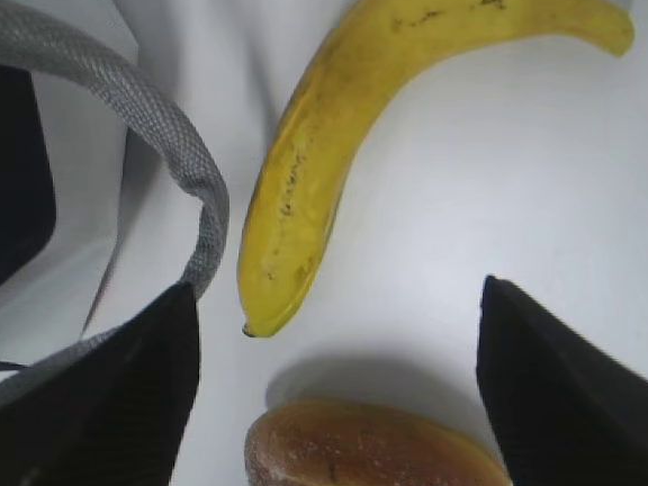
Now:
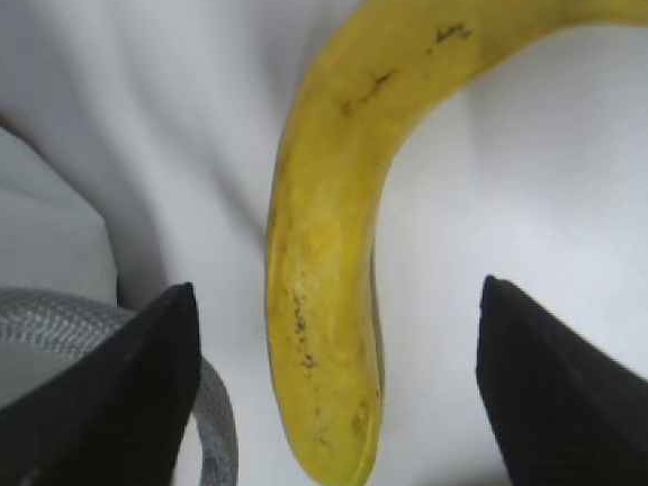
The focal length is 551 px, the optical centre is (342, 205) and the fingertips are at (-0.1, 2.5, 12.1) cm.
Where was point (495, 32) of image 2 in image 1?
[521, 14]
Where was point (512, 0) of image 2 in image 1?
out of view
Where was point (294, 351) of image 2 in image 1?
[278, 198]
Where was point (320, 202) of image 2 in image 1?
[346, 90]
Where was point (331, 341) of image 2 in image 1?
[309, 200]
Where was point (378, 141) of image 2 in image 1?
[408, 61]
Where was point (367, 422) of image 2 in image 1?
[307, 275]
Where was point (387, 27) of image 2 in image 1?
out of view
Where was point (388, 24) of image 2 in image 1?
out of view
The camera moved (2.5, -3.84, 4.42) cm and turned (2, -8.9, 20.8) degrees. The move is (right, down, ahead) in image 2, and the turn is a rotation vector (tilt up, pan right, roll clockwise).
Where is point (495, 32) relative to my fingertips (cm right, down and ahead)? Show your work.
Same point in image 1: (521, 14)
Lens distortion: small
Without the rotation = (521, 14) rotated by (-2, 8.9, -20.8) degrees = (534, -43)
Parallax in y = -43 − 32 = -75 px
Pixels from centre = -43 − 205 = -248 px
Depth = (focal length × move down − pixels from centre × move ahead) / parallax = (551 × (-3.84) − (-248) × 4.42) / (-75) = (-2115.84 − (-1096.16)) / (-75) = -1019.68 / (-75) = 13.6 cm
Right of the camera = (x − centre x) × depth / focal length = (495 − 342) × 13.6 / 551 = 3.8 cm
Down from the camera = (y − centre y) × depth / focal length = (32 − 205) × 13.6 / 551 = -4.3 cm
From the fingertips = (right, down, depth) − fingertips = (3.8, -4.3, 13.6) − (-0.1, 2.5, 12.1) = (3.9, -6.8, 1.5) cm
Between the fingers? no
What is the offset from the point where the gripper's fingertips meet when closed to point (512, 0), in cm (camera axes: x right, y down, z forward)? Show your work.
Same point in image 1: out of view, so can't triangulate
Estimated depth ≈ 13.4 cm
Right of the camera = (x − centre x) × depth / focal length = (512 − 342) × 13.4 / 551 = 4.1 cm
Down from the camera = (y − centre y) × depth / focal length = (0 − 205) × 13.4 / 551 = -5.0 cm
From the fingertips = (right, down, depth) − fingertips = (4.1, -5.0, 13.4) − (-0.1, 2.5, 12.1) = (4.2, -7.5, 1.3) cm
Between the fingers? no
